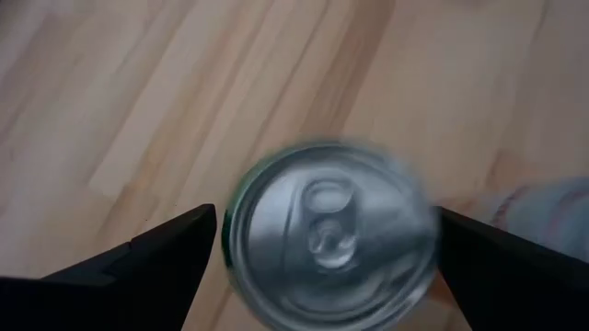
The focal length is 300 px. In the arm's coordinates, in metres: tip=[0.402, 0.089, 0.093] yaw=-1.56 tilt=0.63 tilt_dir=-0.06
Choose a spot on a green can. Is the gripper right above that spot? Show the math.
Green can: at (331, 230)
Spot straight below the gripper: (324, 220)
Gap right in the image ≈ -0.002 m
Gap up in the image ≈ -0.006 m
Image right, in the arm's axes = (cos(yaw), sin(yaw)) = (cos(-1.56), sin(-1.56)) = (0.011, -1.000)
Image up, in the arm's axes = (-sin(yaw), cos(yaw)) = (1.000, 0.011)
Move = gap right × image right + gap up × image up = -0.002 × (0.011, -1.000) + (-0.006) × (1.000, 0.011) = (-0.006, 0.002) m
New position = tip + move = (0.402, 0.089) + (-0.006, 0.002) = (0.396, 0.091) m
Distance to move = √((-0.006)² + 0.002²) = 0.006 m
Lined up (within 0.02 m)? 0.006 < 0.02, so yes
